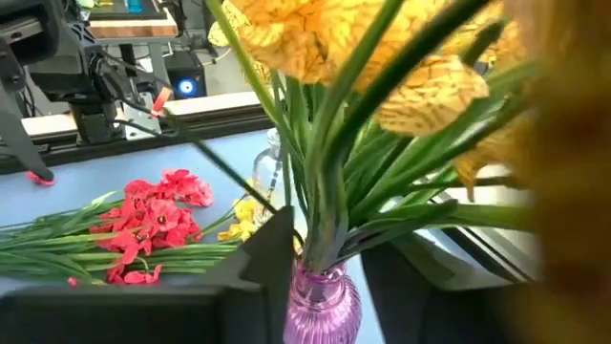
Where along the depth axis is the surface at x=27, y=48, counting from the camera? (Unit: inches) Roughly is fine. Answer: I'd say 8 in.
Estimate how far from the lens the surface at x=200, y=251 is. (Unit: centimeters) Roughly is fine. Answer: 29 cm from the camera.
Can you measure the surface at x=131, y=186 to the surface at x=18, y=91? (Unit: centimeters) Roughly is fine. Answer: Around 15 cm, point to point.
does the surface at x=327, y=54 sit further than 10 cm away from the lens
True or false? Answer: False
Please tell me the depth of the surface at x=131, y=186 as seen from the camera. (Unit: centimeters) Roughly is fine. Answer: The depth is 33 cm.
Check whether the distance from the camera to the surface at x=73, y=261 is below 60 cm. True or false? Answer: True
